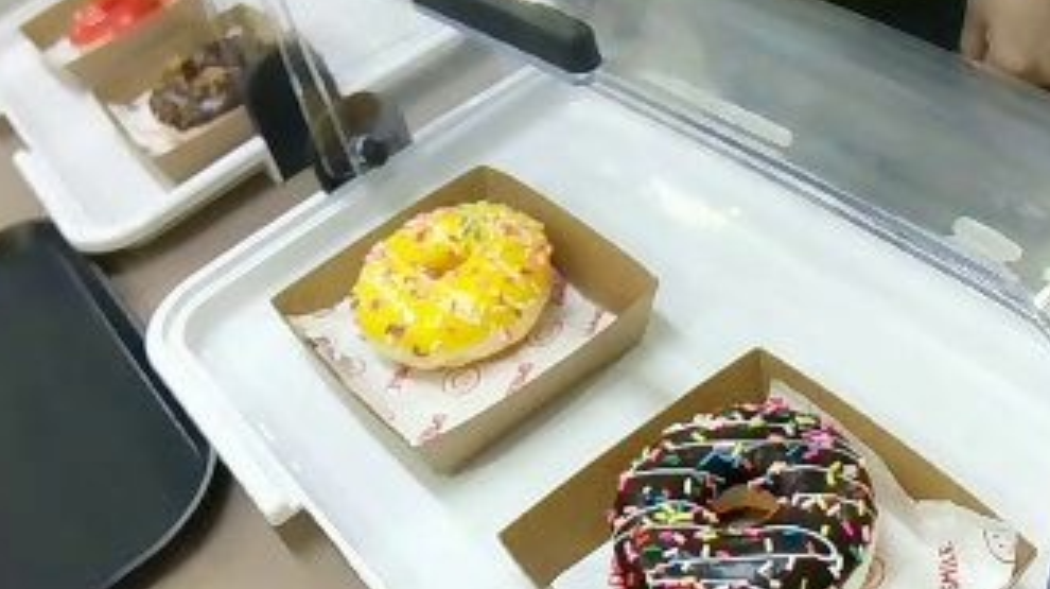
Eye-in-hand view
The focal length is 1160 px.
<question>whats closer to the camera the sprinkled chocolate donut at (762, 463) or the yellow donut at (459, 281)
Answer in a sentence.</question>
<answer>The sprinkled chocolate donut is closest.</answer>
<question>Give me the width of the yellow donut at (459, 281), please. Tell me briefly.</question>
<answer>Somewhere near 9cm.</answer>
